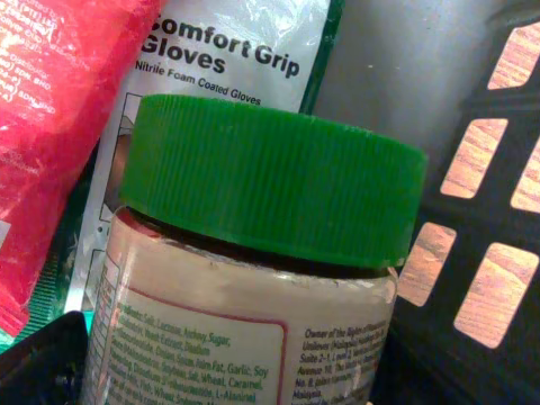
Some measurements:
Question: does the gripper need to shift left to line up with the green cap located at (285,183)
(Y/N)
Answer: N

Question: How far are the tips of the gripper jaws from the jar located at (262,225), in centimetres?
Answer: approx 4.9 cm

